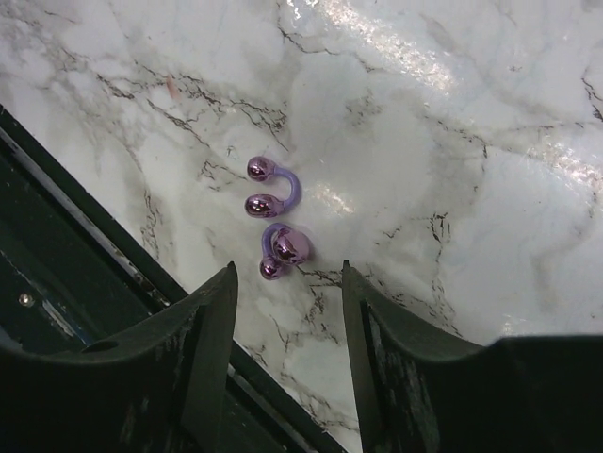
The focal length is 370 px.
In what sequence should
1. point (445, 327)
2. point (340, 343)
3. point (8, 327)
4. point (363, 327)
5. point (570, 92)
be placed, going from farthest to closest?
point (8, 327) → point (340, 343) → point (445, 327) → point (570, 92) → point (363, 327)

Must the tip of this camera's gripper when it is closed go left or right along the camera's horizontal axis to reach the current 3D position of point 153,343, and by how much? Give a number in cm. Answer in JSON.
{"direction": "left", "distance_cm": 2.6}

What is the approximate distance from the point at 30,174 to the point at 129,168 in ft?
0.338

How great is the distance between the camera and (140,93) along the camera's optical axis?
0.207 metres

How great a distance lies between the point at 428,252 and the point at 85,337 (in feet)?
0.788

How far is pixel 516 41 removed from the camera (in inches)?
5.42

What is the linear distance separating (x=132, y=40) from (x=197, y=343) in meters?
0.186

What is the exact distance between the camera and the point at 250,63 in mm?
179

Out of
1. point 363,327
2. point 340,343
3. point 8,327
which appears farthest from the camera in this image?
point 8,327

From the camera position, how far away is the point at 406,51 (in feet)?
0.500

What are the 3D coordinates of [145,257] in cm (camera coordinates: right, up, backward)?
(-9.9, -1.8, -23.1)

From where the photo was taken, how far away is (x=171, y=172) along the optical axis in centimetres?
20.8

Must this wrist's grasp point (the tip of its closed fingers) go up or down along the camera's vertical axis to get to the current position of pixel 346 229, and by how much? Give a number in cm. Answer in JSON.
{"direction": "up", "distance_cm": 1.9}

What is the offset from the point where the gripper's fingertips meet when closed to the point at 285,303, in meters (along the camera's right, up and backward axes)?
(-0.004, -0.020, -0.047)

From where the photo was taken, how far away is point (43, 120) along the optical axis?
24.0cm

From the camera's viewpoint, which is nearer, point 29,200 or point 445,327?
point 445,327

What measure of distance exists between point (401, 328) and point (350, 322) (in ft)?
0.133

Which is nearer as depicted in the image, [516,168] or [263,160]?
[516,168]

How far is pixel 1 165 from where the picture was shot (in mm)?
266

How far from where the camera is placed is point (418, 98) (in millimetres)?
154

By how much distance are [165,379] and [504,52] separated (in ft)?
0.516

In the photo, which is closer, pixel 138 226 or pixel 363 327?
pixel 363 327

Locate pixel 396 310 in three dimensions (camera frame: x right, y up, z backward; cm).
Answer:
(2.5, -2.2, -9.8)

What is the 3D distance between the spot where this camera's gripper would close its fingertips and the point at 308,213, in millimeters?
43

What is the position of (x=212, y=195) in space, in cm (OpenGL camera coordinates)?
(-5.0, 1.8, -20.1)

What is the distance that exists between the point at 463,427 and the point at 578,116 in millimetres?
138

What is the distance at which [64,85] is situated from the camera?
228 mm
